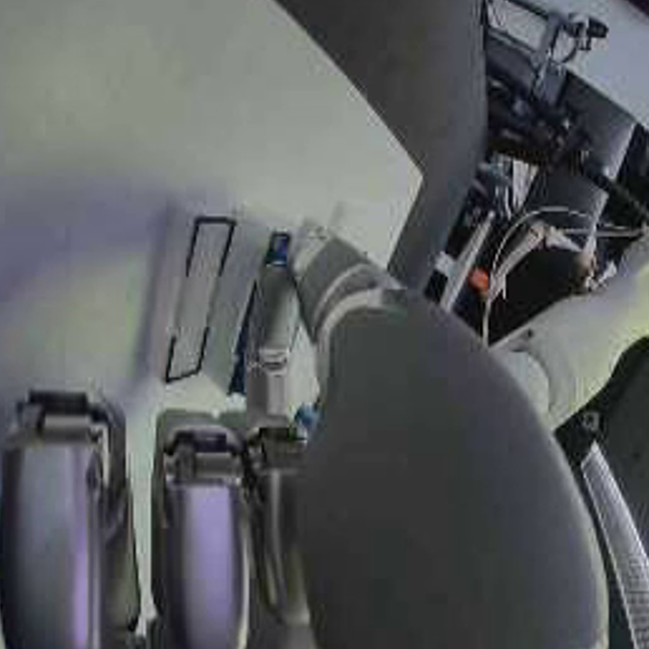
Prompt: Determine whether pixel (x=406, y=240) is located at a distance greater than 200 mm from the camera. Return a boolean.
Response: true

Prompt: Determine whether pixel (x=169, y=79) is positioned farther from the camera than pixel (x=194, y=305). Return a boolean.
Response: false

Prompt: From this vantage point, how far off is pixel (x=227, y=124) (mm)?
Response: Pixel (x=227, y=124) has a depth from the camera of 114 mm.

